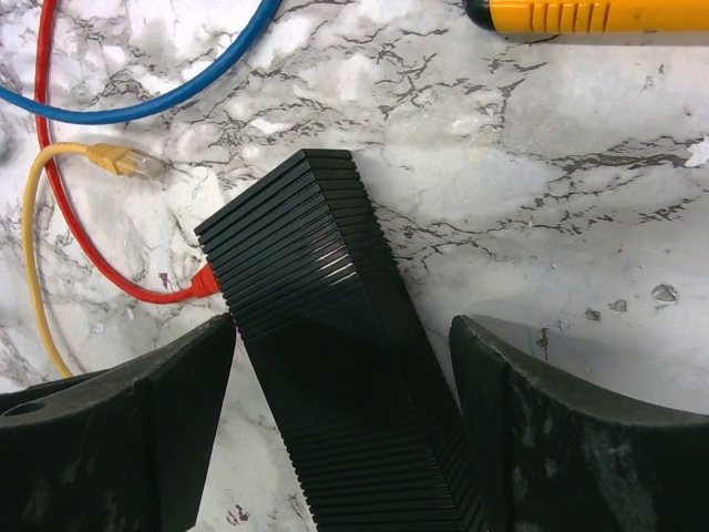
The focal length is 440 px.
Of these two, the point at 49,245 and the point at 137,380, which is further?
the point at 49,245

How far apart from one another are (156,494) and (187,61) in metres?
0.184

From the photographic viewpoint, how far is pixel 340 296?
14.4 cm

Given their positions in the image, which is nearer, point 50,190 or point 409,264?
point 409,264

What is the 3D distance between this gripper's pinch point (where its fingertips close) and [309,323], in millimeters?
12

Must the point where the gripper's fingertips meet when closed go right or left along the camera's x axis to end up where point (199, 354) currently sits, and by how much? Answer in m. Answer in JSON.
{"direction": "left", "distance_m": 0.037}

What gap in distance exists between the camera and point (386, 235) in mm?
161

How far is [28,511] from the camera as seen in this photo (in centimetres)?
6.0

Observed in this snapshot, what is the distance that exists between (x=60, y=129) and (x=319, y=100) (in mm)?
201

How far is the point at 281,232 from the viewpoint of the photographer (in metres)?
0.151

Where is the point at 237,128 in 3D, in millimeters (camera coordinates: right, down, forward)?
(-53, -62, 191)

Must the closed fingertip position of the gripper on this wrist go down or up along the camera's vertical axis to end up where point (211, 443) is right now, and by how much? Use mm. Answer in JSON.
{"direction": "down", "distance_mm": 30}

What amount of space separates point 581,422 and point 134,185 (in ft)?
0.802

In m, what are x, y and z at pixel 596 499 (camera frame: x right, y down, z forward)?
(0.034, 0.033, 0.061)

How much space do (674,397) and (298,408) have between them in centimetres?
12.1

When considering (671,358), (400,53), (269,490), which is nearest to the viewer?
(671,358)

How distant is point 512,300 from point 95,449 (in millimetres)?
118

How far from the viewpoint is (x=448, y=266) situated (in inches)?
5.92

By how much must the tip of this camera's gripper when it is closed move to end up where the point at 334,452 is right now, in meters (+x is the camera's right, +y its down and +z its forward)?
(-0.003, 0.047, 0.008)

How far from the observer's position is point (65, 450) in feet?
0.210

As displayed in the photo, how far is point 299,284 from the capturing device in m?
0.151

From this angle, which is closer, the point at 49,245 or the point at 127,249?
the point at 127,249

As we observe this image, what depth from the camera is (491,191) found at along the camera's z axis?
0.138 metres

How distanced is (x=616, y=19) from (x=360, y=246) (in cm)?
9.1

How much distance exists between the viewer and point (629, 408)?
0.228ft

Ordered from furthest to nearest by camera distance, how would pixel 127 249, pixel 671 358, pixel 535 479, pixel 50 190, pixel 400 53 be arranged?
pixel 50 190 → pixel 127 249 → pixel 400 53 → pixel 671 358 → pixel 535 479

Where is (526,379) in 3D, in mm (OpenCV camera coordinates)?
(34, 22, 87)
